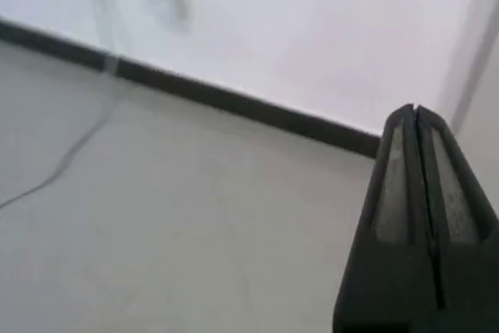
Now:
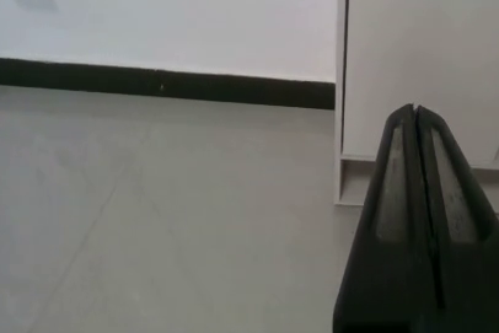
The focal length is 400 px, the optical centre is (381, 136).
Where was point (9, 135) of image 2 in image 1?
[131, 134]
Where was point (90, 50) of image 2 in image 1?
[211, 73]
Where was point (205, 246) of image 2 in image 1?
[270, 289]
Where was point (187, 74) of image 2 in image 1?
[288, 111]
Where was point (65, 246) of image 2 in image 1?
[154, 254]
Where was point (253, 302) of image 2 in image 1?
out of view
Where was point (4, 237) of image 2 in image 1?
[109, 232]
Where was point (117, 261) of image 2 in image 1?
[192, 282]
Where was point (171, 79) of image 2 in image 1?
[273, 112]
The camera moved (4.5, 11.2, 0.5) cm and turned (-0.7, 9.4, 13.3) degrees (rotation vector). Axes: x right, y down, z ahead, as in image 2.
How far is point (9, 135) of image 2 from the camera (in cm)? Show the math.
Same point in image 1: (131, 134)
Lens distortion: too large to triangulate
Depth by eye: about 66.2 cm
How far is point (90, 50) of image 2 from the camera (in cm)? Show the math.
Same point in image 1: (211, 73)
Lens distortion: small
With the camera's turn undone = (211, 73) rotated by (0.7, -9.4, -13.3) degrees = (115, 115)
Parallax in y = 115 - 50 = 65 px
Pixels from centre = 115 - 136 = -21 px
Depth = (focal length * move down - pixels from centre * move ahead) / parallax = (400 * 11.2 - (-21) * 0.5) / 65 = (4480 - (-10.5)) / 65 = 4490.5 / 65 = 69.1 cm
